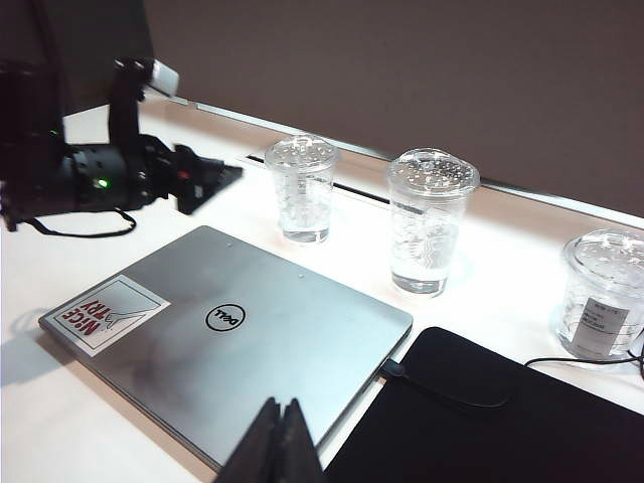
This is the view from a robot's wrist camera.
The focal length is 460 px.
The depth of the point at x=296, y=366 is 16.6in.
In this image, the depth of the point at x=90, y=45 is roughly 97.3in.
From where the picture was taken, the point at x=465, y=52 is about 26.0in away.
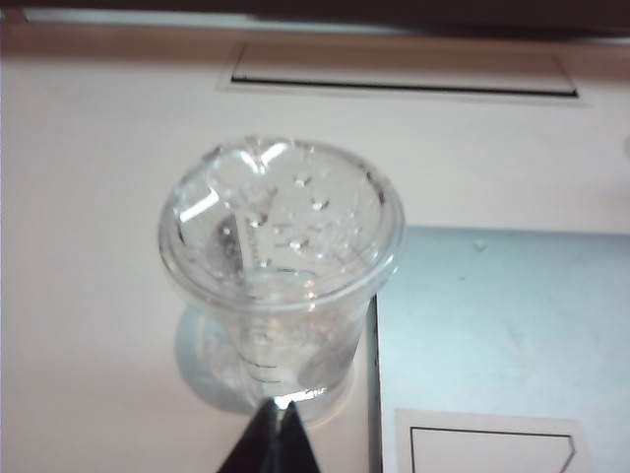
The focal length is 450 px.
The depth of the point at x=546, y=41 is 22.5in.
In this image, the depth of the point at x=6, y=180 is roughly 14.7in.
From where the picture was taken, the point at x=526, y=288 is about 10.9in away.
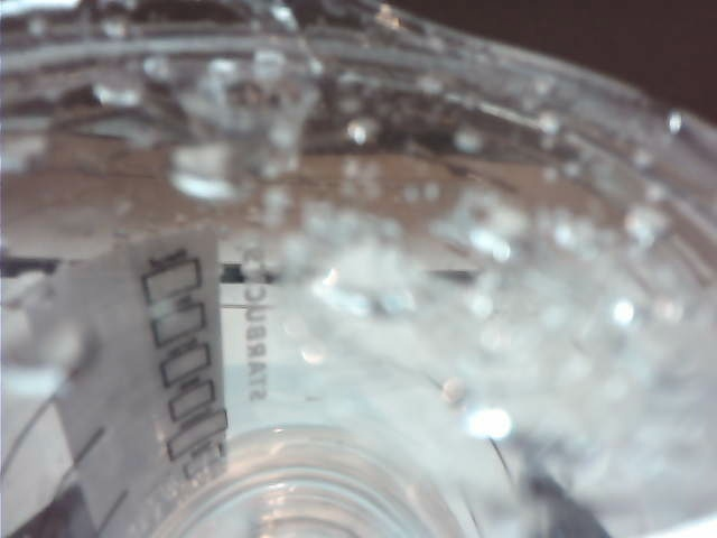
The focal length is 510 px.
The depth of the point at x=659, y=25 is 12.0in.
